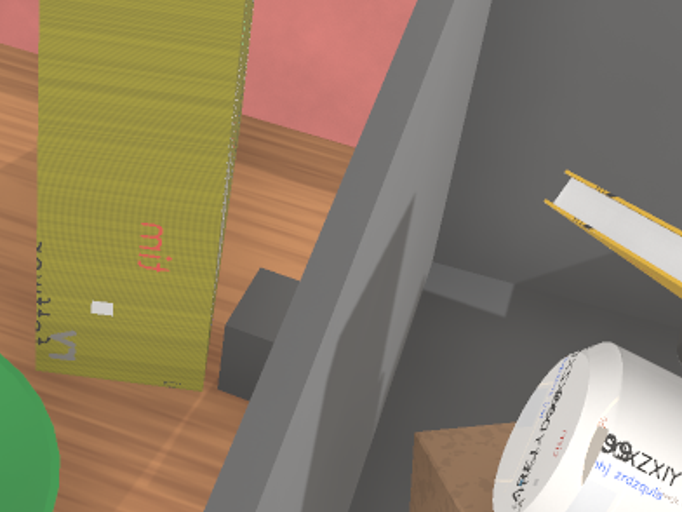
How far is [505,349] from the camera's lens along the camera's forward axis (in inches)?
26.36

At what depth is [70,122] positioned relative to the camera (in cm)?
55.2

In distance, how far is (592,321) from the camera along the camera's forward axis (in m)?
0.688

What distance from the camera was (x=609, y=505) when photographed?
1.411 feet

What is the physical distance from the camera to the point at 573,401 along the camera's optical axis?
1.462 ft

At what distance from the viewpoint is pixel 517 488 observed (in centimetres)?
45.4

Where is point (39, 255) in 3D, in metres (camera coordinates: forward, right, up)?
(0.592, -0.106, 0.000)

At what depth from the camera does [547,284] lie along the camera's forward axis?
2.277ft

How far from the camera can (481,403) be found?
0.646 m

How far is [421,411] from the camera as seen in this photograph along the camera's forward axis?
639mm
